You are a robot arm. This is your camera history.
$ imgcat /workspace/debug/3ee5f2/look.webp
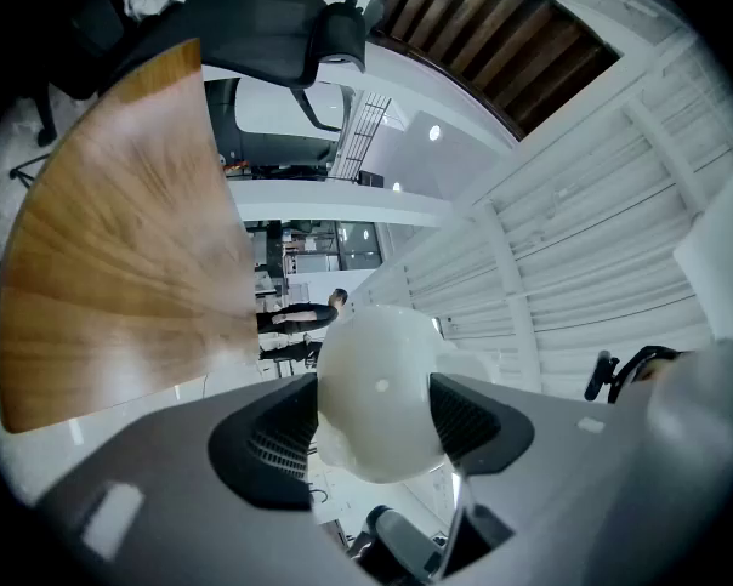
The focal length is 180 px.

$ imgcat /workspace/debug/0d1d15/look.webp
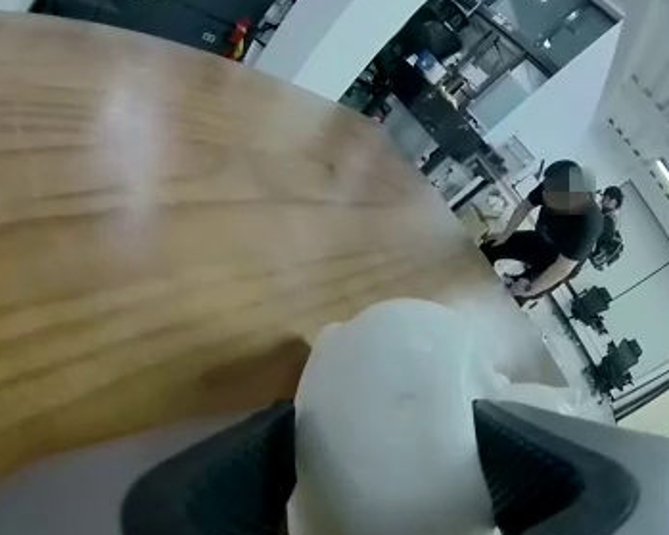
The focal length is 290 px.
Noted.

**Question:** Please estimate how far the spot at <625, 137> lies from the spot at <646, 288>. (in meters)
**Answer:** The segment joining the spot at <625, 137> and the spot at <646, 288> has a length of 2.54 m.

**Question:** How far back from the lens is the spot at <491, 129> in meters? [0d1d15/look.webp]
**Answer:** The distance from the camera to the spot at <491, 129> is 4.74 m.

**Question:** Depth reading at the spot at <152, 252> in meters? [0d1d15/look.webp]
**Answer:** The spot at <152, 252> is at a depth of 0.12 m.

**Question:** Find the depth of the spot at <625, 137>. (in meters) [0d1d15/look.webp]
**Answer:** The camera is separated from the spot at <625, 137> by 2.91 m.

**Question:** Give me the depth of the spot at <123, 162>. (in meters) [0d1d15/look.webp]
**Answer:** Measured from the camera, the spot at <123, 162> is 0.13 m away.

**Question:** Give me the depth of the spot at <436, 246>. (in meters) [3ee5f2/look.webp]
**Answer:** Looking through the camera, the spot at <436, 246> is about 2.48 m away.

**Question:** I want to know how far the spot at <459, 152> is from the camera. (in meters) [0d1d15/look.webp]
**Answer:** The estimated depth of the spot at <459, 152> from the camera is 1.10 m.

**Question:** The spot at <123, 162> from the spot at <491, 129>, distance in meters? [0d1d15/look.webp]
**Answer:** The vector from the spot at <123, 162> to the spot at <491, 129> has a length of 6.15 m.

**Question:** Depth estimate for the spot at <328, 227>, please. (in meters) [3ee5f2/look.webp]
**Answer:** The distance from the camera to the spot at <328, 227> is 7.09 m.

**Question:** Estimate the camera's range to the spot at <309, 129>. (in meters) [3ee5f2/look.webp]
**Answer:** The range from the camera to the spot at <309, 129> is 1.02 m.

